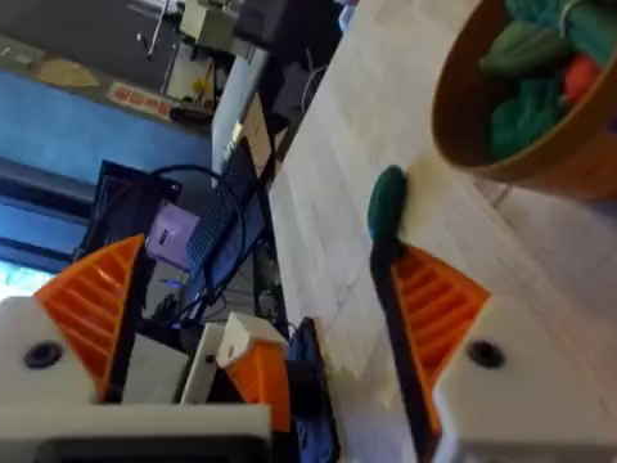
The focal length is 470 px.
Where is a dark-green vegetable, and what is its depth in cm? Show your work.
Location: (388, 203)
Opposite edges: (369, 200), (403, 208)
Apparent size = √((403 − 369)² + (208 − 200)²) = 35 px
True size ≈ 3.7 cm
Depth = focal length × true size / apparent size = 470 × 3.7 / 35 = 49.7 cm
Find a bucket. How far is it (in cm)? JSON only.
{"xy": [594, 142], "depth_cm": 22.9}
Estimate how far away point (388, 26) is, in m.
0.681
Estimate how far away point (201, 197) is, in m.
3.384
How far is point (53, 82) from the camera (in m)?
3.168
